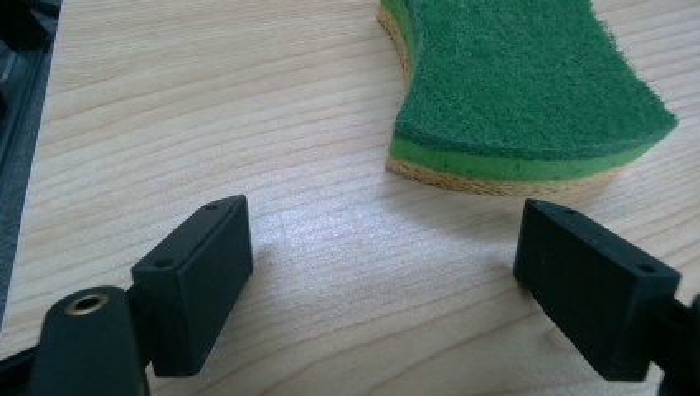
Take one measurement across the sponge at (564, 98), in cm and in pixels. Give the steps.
True size: about 7.0 cm
Opposite edges: (406, 98), (659, 98)
Apparent size = 659 - 406 = 253 px
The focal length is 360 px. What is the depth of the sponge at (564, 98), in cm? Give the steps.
Distance = focal length * true size / apparent size = 360 * 7.0 / 253 = 10.0 cm
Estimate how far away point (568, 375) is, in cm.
9.2
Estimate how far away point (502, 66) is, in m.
0.104
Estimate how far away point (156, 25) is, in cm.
15.5
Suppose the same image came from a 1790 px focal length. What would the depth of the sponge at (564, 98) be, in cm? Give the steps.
Distance = focal length * true size / apparent size = 1790 * 7.0 / 253 = 49.5 cm
